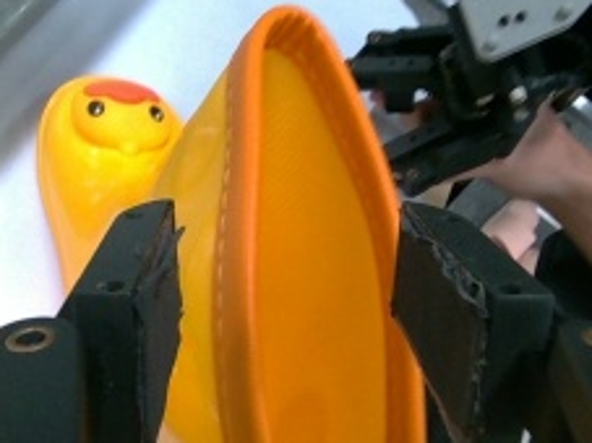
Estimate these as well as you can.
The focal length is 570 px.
the spot at [19, 100] z-depth	12 inches
est. distance the spot at [452, 303] to the spot at [345, 56]	14 inches
depth of the spot at [324, 139]	7 inches
depth to the spot at [452, 303]	3 inches
closest between the spot at [324, 173] and the spot at [345, 56]	the spot at [324, 173]
range to the spot at [452, 118]	12 inches
depth to the spot at [335, 191]	7 inches
